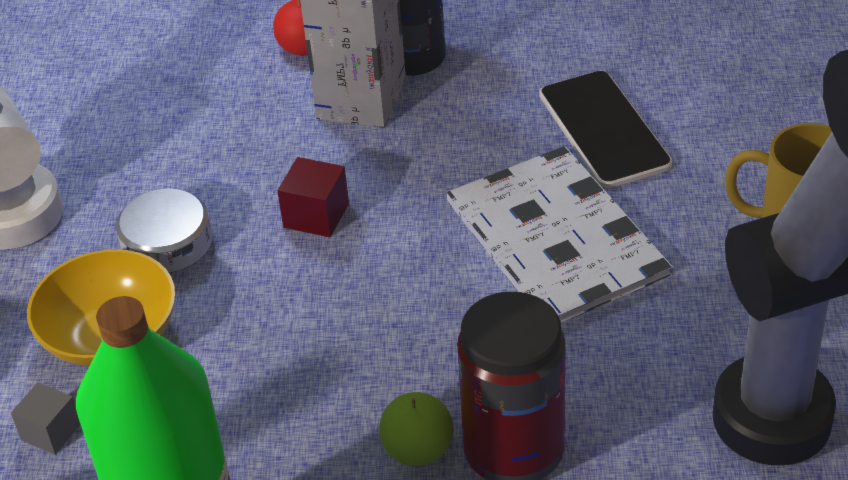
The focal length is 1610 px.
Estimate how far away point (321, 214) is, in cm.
148.3
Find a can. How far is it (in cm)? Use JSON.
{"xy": [166, 228], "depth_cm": 147.2}
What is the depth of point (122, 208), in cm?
154.6
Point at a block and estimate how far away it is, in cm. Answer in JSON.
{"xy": [46, 418], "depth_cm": 131.9}
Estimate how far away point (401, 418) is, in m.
1.277
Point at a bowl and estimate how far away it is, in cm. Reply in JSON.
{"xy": [83, 293], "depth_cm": 145.0}
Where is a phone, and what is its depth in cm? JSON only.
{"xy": [605, 129], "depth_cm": 157.6}
